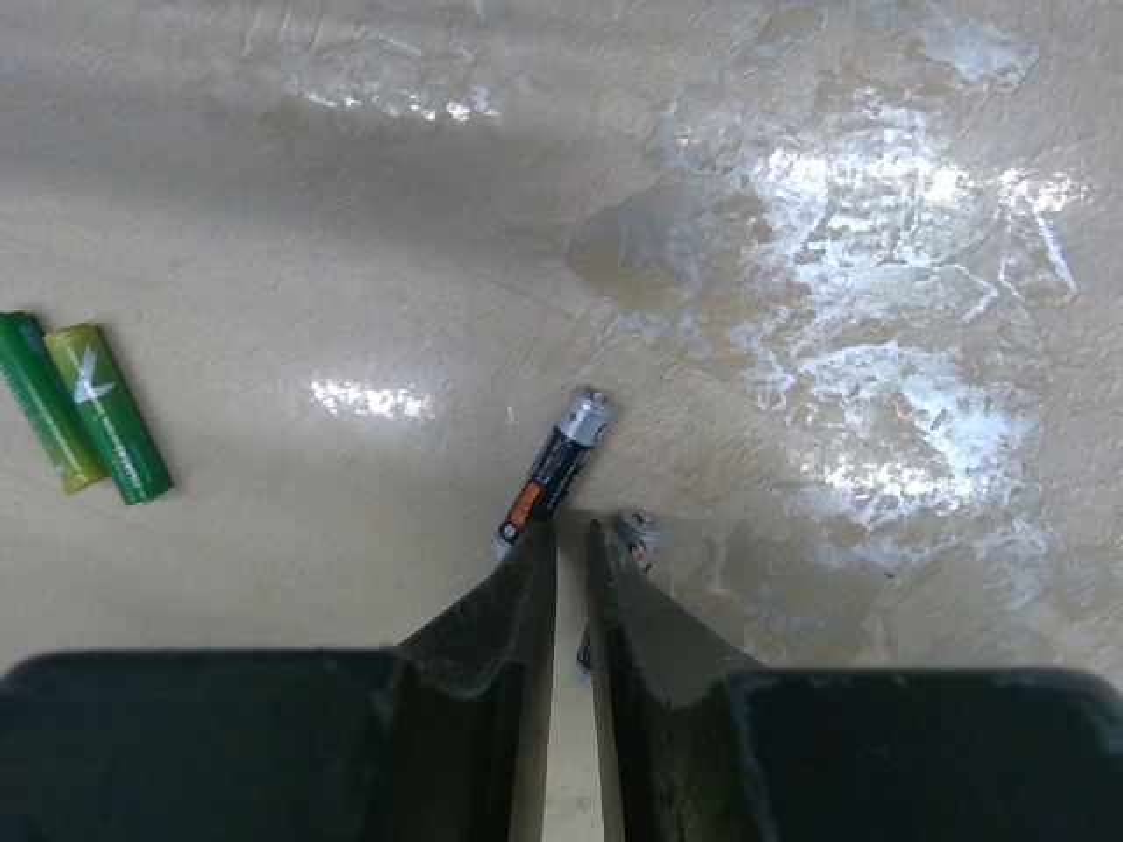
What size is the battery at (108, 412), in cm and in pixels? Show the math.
Real size ≈ 4.3 cm
Endpoints: (68, 329), (150, 500)
Size in pixels = √((150 - 68)² + (500 - 329)²) = 190 px
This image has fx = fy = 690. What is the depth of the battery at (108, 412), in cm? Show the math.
Depth = focal length × real size / size in pixels = 690 × 4.3 / 190 = 15.6 cm
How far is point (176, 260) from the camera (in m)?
0.15
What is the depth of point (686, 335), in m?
0.14
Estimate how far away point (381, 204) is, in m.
0.14
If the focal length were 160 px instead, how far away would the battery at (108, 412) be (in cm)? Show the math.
Depth = focal length × real size / size in pixels = 160 × 4.3 / 190 = 3.6 cm
